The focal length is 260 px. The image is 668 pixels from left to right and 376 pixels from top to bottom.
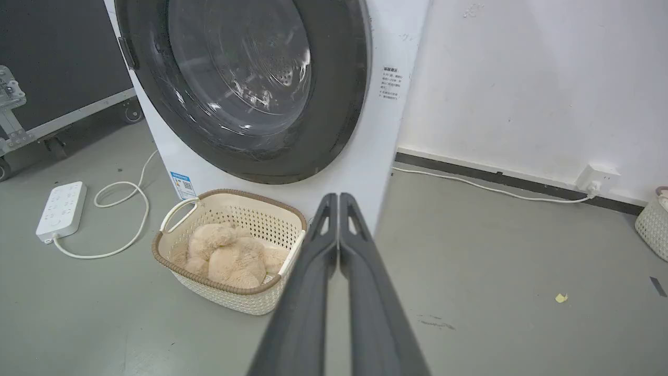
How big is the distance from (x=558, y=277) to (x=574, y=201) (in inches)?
15.79

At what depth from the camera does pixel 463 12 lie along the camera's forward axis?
72.9cm

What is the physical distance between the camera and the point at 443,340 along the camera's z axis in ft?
1.836

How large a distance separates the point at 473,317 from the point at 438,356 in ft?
0.452

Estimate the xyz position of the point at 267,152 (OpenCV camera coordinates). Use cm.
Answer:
(-13.2, -7.0, 51.0)

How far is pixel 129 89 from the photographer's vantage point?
115.7 centimetres

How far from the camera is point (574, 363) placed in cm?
52.4

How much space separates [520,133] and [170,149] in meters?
1.086

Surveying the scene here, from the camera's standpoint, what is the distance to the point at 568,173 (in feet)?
2.943

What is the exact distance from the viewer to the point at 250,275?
54.7 centimetres

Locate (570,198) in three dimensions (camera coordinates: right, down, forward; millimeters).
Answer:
(868, 39, 926)

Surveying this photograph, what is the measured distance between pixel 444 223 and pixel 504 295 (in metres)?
0.257

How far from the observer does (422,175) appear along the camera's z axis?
1.025 m

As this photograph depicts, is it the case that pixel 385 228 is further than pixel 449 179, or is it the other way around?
pixel 449 179

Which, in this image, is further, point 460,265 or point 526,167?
point 526,167

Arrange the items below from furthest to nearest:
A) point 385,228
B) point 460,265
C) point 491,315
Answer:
point 385,228, point 460,265, point 491,315

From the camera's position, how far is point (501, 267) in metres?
0.709

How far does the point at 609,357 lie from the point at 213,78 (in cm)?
106.3

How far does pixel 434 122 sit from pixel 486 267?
1.697 ft

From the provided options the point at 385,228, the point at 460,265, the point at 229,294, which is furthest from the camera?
the point at 385,228

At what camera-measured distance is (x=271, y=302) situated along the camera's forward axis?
53.0 centimetres

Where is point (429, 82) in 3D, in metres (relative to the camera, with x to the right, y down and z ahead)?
(0.322, -0.358, 0.870)
